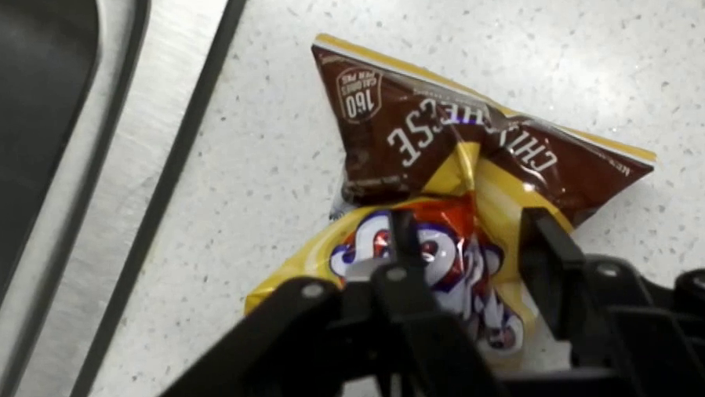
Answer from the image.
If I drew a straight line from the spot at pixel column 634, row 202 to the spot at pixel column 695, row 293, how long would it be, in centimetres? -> 13.0cm
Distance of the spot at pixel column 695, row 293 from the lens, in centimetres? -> 11.8cm
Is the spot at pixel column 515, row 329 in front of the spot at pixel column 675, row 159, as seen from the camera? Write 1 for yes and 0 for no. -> 1
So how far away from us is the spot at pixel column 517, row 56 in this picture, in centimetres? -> 23.5cm
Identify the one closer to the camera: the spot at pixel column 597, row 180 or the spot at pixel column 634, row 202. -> the spot at pixel column 597, row 180
